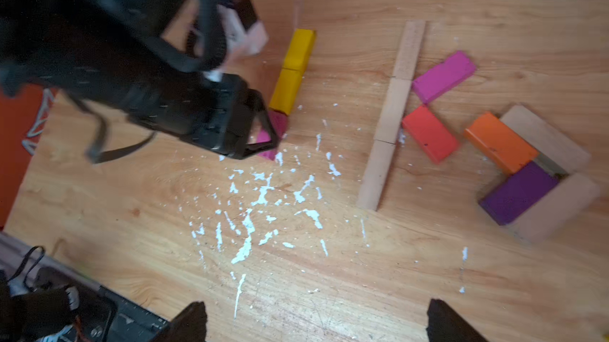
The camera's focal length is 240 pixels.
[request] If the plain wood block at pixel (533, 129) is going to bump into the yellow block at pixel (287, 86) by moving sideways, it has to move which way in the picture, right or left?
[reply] Left.
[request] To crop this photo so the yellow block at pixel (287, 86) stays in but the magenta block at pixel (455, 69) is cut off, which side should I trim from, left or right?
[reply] Right.
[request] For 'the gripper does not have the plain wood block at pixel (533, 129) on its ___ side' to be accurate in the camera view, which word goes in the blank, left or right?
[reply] Left.
